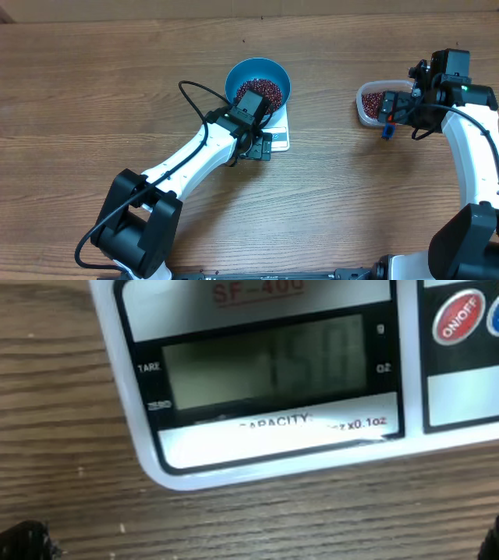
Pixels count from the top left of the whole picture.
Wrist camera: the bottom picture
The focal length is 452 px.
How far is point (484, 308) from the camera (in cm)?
11.5
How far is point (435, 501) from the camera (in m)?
0.147
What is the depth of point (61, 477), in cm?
13.9
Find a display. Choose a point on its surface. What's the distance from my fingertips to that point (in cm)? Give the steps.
Where the fingertips would meet: at (269, 548), depth ≈ 9.5 cm
Display: at (265, 359), depth ≈ 11.6 cm
Ahead = object depth - fingertip depth = 11.6 - 9.5 = 2.1 cm
Right of the fingertips ≈ -0.1 cm
Down from the fingertips ≈ -4.1 cm
Straight-line distance = √(ahead² + right² + down²) = √(2.1² + (-0.1)² + (-4.1)²) = 4.6 cm
